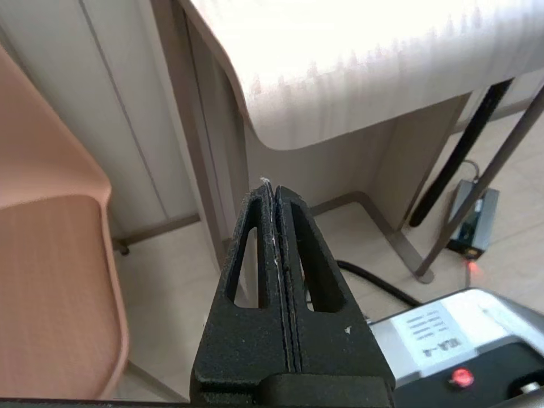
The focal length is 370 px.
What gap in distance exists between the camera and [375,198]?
959mm

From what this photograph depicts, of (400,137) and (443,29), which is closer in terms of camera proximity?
(443,29)

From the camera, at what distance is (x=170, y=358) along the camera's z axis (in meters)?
0.828

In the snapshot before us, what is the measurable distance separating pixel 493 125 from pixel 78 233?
3.475 feet

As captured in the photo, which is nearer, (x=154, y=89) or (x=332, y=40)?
(x=332, y=40)

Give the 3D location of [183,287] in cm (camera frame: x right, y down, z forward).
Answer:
(-22.4, 21.0, 90.3)

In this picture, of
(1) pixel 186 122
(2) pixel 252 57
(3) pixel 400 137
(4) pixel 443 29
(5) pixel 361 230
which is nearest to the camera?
(2) pixel 252 57

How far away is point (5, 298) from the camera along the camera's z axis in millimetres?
396

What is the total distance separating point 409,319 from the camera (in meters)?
0.665

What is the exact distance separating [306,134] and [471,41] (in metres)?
0.124

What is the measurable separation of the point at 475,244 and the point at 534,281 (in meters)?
0.158

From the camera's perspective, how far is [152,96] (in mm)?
649

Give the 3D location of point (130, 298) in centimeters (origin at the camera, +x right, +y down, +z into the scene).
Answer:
(-36.4, 24.2, 91.2)

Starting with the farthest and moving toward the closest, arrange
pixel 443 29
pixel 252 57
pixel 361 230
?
pixel 361 230 > pixel 443 29 > pixel 252 57

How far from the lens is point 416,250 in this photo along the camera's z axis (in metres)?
0.912

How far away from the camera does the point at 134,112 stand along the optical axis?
659 millimetres

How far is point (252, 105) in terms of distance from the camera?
0.213 metres

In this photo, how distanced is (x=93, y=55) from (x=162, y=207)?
43.7 cm

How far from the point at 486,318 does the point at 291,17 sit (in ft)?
2.112

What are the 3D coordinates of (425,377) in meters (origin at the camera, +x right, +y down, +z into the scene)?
(0.247, 0.281, 0.612)

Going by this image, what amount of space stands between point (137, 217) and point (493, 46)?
817 mm

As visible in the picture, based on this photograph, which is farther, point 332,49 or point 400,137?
point 400,137

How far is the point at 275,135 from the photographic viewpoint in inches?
9.22
